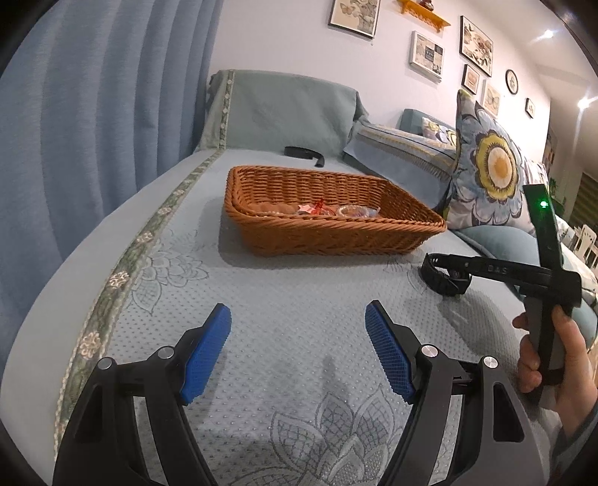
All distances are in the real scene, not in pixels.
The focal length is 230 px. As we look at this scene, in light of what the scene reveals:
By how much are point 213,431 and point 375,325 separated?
0.113m

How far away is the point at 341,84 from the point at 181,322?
1349 mm

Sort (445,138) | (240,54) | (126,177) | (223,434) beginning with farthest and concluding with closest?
(445,138) > (240,54) > (126,177) > (223,434)

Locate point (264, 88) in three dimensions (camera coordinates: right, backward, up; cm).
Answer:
(-17.7, -94.8, 80.2)

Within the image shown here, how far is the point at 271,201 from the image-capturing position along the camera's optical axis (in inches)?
14.38

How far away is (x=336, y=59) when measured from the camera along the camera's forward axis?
101.5 centimetres

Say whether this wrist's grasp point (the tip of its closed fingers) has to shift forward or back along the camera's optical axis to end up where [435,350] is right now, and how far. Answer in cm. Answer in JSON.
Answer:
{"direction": "back", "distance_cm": 6.1}

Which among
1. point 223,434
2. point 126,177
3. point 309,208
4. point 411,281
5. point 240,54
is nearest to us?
point 223,434

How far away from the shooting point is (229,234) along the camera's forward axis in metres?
0.284

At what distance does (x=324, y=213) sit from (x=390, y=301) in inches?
5.97

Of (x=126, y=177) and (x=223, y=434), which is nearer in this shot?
(x=223, y=434)

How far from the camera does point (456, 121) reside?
0.436 m

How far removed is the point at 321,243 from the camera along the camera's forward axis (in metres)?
0.252

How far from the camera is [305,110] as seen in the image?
3.358 feet

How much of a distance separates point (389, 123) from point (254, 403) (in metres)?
1.614

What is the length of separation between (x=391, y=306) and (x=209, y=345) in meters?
0.183

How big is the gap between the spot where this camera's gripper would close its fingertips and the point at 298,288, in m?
0.090

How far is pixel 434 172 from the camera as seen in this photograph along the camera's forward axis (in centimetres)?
56.6

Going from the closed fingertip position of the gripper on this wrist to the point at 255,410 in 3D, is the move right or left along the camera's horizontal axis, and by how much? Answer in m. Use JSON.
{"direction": "left", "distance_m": 0.027}

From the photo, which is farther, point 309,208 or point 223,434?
point 309,208

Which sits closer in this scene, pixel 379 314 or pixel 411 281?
pixel 379 314

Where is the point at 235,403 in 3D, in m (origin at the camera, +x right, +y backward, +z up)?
(-0.040, -0.117, -0.098)

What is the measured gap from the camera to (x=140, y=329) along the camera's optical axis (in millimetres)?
145

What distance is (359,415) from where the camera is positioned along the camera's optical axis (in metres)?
0.118

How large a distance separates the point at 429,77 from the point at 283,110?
1134 mm

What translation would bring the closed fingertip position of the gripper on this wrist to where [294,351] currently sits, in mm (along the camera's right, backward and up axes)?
(-3, -29, -42)

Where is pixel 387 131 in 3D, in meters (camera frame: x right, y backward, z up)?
(0.395, -0.878, 0.520)
